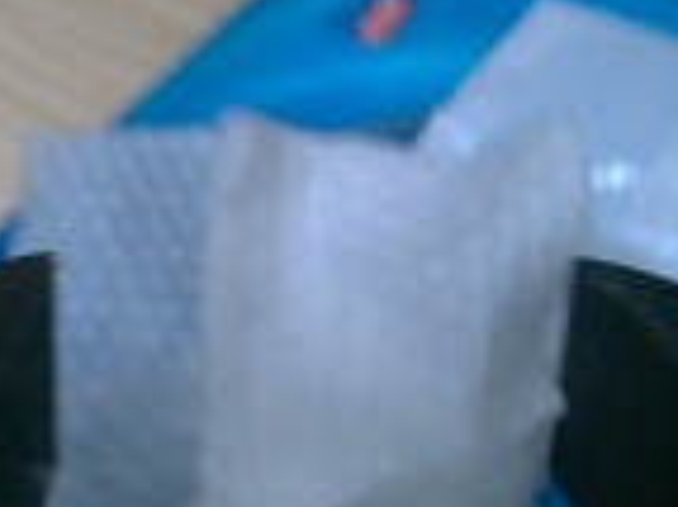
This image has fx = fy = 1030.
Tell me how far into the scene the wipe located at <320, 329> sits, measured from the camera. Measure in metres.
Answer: 0.094 m
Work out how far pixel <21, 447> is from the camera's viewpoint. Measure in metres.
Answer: 0.080 m
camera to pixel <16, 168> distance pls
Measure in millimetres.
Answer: 211 mm
